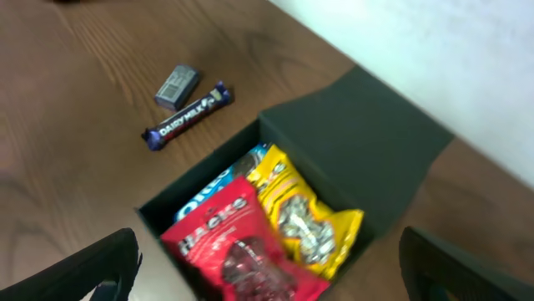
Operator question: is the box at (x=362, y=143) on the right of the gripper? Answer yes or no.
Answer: yes
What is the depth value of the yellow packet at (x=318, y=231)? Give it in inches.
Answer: 12.0 inches
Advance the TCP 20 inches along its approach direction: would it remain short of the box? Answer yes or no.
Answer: no
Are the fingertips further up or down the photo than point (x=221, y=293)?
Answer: up
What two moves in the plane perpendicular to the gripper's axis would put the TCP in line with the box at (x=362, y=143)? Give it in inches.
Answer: 5.3 inches right and 3.1 inches down
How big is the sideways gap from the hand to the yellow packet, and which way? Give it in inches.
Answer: 2.3 inches right
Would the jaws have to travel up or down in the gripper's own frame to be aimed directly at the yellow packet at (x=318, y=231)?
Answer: down
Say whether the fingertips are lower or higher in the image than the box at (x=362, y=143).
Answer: lower
